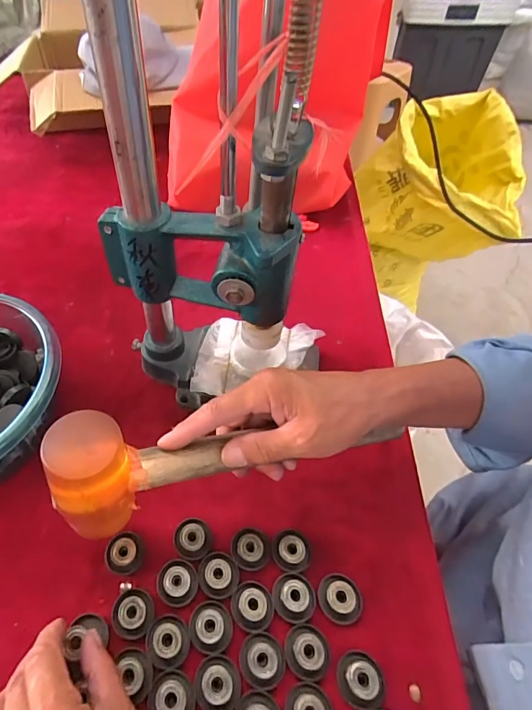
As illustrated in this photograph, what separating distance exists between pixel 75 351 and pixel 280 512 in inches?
11.68

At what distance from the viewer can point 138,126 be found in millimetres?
254

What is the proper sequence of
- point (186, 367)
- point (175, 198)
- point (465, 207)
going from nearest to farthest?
point (186, 367) < point (175, 198) < point (465, 207)

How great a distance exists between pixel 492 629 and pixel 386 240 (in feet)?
3.130

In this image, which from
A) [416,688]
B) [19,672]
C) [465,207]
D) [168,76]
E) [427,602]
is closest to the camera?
[19,672]

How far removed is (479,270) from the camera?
5.685 ft

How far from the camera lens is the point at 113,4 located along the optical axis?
199 millimetres

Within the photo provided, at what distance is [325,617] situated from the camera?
0.345 m

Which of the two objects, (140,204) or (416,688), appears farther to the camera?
(416,688)

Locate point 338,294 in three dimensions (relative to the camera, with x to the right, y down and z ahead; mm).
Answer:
(88, -86, 570)

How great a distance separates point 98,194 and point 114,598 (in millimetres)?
618

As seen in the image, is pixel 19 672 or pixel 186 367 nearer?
pixel 19 672

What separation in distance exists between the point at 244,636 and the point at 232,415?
174 millimetres

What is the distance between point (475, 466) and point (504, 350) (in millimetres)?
132

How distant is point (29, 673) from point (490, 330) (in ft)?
5.706

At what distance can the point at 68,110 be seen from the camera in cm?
67.3

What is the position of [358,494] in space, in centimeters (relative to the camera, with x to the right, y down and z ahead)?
(7.8, 12.6, 40.7)

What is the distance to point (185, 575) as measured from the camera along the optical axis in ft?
1.113

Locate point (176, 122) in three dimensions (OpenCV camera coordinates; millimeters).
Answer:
(-143, -356, 587)

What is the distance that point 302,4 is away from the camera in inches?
7.91

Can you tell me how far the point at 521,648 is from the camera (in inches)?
12.53

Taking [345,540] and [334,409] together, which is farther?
[345,540]

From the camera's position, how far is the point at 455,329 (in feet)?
5.430
